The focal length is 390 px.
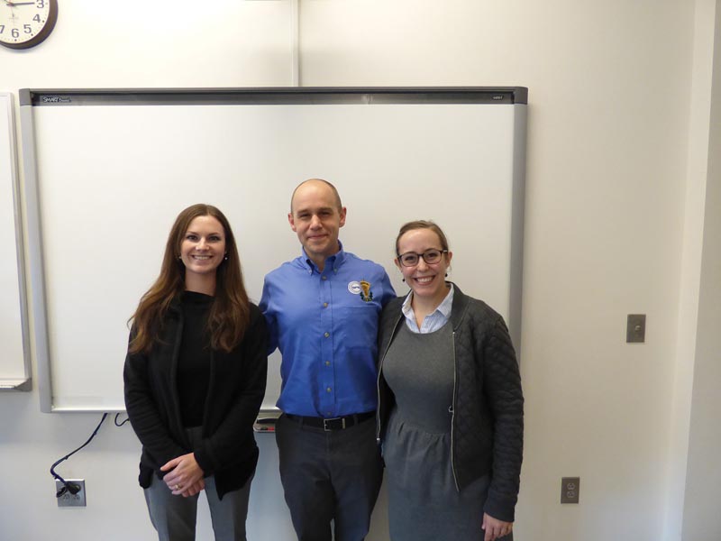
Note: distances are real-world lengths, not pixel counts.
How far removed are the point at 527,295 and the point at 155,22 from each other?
75.2 inches

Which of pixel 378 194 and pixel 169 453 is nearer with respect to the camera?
pixel 169 453

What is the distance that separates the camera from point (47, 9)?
1.56 meters

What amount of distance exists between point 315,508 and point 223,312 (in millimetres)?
747

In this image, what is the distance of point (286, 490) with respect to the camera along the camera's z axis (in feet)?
4.42

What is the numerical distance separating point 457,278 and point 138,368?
1215 mm

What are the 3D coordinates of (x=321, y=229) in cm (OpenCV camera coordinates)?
(-13, -13, 125)

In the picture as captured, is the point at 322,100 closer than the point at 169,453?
No

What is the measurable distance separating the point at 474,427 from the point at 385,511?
88cm

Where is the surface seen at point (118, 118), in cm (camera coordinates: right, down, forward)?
(-98, -62, 157)

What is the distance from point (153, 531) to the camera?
173 cm

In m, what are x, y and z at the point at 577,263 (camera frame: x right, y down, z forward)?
(0.93, -0.03, 1.65)

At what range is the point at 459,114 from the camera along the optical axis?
1562 mm

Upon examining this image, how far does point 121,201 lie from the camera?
1600 millimetres

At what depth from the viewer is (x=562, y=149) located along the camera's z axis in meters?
1.61

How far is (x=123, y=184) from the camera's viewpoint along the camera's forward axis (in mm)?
1593

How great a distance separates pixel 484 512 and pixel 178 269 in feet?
3.92

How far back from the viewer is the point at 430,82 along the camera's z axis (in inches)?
62.5

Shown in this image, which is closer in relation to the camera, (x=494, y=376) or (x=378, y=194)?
(x=494, y=376)

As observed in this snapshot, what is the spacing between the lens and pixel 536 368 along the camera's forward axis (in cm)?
169

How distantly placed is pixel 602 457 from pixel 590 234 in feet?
3.25
